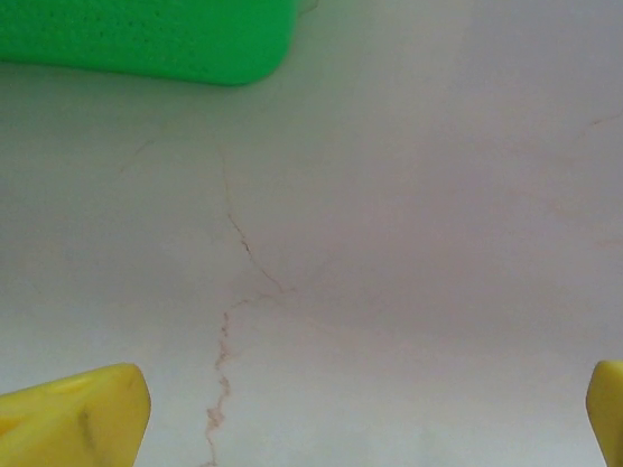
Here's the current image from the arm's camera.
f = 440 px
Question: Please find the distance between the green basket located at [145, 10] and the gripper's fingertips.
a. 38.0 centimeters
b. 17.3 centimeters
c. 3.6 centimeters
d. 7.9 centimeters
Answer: b

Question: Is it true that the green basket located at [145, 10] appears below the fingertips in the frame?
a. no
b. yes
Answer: a

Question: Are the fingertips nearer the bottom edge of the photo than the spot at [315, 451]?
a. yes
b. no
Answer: b

